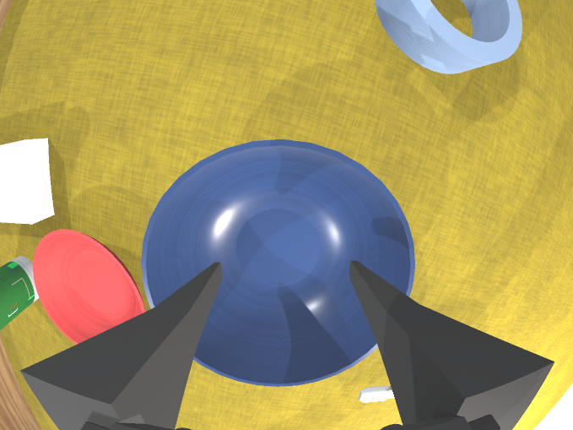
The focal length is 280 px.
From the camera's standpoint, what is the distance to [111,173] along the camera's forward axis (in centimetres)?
18.5

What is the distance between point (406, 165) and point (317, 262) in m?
0.10

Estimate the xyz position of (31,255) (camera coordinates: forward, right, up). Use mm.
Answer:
(200, -257, -39)

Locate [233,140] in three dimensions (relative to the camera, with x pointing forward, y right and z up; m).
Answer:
(0.184, -0.036, 0.050)

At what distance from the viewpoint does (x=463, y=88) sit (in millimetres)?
176

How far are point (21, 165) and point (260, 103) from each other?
0.20 metres

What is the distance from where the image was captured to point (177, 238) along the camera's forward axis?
0.17 m

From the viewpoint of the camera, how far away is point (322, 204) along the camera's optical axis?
187 millimetres

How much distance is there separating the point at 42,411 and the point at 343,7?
69.2 centimetres

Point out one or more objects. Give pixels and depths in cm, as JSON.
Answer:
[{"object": "bowl", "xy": [278, 257], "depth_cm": 20.2}, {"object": "box", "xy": [19, 182], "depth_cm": 15.2}, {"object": "plug", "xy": [375, 394], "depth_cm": 23.9}]

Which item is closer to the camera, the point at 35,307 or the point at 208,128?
the point at 208,128

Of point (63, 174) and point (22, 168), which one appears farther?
point (63, 174)

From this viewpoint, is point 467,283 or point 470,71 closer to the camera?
point 470,71

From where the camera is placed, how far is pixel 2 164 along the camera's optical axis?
146 mm

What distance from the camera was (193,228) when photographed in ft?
0.57

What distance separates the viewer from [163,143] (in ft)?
0.60

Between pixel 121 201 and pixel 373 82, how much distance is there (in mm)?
205

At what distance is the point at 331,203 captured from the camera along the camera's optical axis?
18.3 cm
